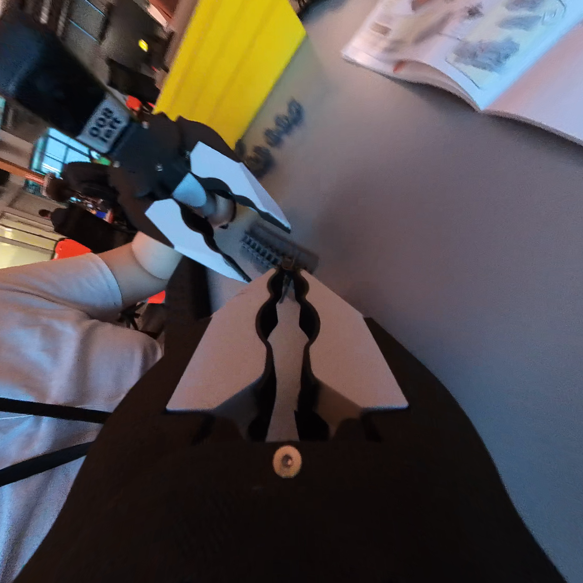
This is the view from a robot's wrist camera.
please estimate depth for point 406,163 Looks like 15.8 centimetres.
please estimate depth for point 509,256 Looks like 10.8 centimetres.
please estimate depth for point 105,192 Looks like 255.6 centimetres.
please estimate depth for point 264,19 Looks like 29.0 centimetres.
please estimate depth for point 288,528 Looks like 4.2 centimetres.
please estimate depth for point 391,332 Looks like 13.6 centimetres.
